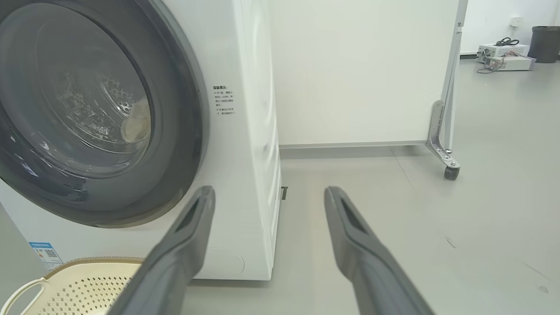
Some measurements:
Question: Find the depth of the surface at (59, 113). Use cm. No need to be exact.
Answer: 52

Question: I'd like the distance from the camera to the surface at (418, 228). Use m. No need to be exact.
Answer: 0.78

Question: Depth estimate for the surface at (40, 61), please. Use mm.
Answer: 464

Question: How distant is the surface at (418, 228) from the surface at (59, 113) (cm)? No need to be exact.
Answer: 90

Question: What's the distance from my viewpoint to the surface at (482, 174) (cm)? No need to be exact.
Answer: 101

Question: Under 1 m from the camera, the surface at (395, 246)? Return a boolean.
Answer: true

